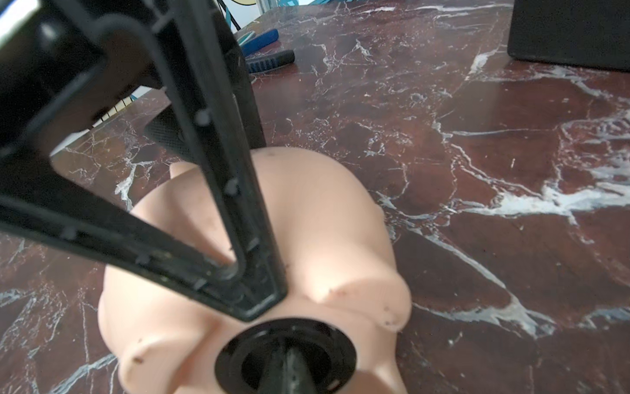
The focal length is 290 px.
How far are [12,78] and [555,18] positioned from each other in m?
0.317

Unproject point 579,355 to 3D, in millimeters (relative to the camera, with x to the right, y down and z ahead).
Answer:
(108, 61, 134)

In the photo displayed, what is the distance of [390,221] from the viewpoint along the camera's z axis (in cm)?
19.7

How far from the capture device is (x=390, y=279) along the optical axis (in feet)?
0.278

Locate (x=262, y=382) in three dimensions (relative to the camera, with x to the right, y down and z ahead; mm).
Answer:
(-14, 46, 78)

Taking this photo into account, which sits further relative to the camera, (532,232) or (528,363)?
(532,232)

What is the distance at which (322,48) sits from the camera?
0.407 m

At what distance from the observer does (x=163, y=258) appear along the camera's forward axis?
0.214 ft

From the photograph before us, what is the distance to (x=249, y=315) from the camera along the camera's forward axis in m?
0.074

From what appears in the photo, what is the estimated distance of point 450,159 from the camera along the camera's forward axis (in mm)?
220

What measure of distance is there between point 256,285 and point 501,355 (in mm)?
124

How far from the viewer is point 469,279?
163mm

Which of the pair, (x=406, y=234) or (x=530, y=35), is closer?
(x=406, y=234)

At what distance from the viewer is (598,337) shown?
137 millimetres

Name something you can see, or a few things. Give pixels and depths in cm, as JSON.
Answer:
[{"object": "black round plug", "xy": [341, 359], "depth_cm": 9.4}]

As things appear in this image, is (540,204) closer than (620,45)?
Yes

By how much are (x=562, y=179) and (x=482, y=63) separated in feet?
0.476

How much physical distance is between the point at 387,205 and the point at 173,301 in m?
0.156
